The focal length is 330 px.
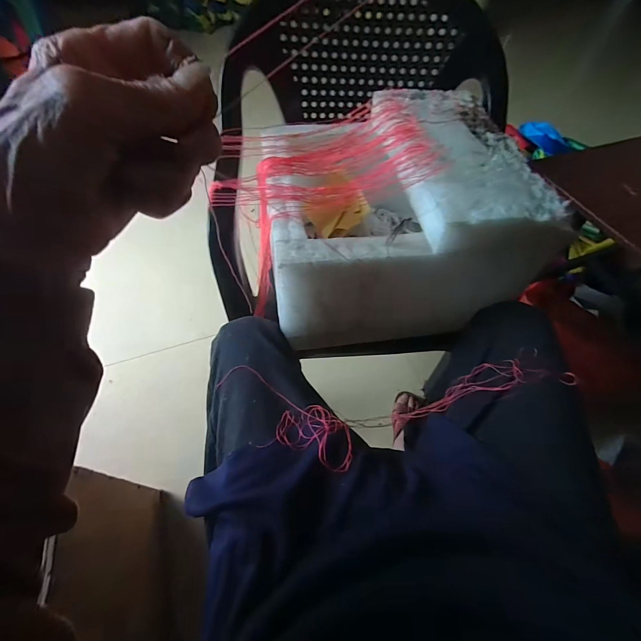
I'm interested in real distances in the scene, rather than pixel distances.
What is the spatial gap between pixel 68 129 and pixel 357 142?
39.3cm

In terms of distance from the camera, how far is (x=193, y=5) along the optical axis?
185.4 cm

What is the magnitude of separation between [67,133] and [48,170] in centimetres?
1.5

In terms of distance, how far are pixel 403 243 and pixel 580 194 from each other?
30.43 inches

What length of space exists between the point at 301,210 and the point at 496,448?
0.33 metres

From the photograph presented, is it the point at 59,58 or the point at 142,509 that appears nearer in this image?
the point at 59,58

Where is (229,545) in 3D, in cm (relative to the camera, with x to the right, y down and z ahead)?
(-7.7, 18.9, 27.4)

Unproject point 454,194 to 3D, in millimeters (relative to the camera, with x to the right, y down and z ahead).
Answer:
(143, -134, 348)

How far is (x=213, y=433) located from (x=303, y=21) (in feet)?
1.88

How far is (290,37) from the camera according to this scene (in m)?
0.47

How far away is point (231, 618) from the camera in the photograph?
24.0cm

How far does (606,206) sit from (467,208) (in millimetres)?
688

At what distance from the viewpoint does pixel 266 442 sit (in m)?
0.32

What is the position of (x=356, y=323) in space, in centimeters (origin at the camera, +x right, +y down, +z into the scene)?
(5.1, 0.5, 46.8)

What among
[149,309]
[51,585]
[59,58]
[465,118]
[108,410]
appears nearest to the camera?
[59,58]

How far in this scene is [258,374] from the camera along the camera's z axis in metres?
0.37

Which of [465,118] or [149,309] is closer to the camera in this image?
[465,118]

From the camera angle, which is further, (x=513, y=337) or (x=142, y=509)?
(x=142, y=509)

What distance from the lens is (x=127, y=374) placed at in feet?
2.55

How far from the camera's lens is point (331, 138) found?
463 mm

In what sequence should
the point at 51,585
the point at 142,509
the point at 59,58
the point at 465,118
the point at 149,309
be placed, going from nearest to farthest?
the point at 59,58 → the point at 51,585 → the point at 465,118 → the point at 142,509 → the point at 149,309

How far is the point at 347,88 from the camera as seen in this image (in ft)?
1.78

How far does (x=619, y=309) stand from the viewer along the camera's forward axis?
0.93 metres
